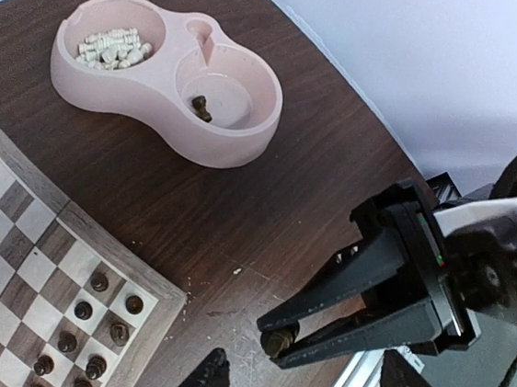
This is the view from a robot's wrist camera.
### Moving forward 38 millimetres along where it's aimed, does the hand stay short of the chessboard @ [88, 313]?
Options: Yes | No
Yes

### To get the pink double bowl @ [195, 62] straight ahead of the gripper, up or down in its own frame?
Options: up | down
up

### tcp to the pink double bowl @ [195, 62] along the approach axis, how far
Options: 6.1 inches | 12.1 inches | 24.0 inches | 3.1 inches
12.1 inches

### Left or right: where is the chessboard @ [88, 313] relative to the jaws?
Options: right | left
left

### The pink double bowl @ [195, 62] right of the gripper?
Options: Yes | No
No

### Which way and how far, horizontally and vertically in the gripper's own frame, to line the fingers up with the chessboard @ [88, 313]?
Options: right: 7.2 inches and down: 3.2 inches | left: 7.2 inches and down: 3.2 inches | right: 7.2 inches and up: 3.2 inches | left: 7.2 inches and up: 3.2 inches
left: 7.2 inches and down: 3.2 inches

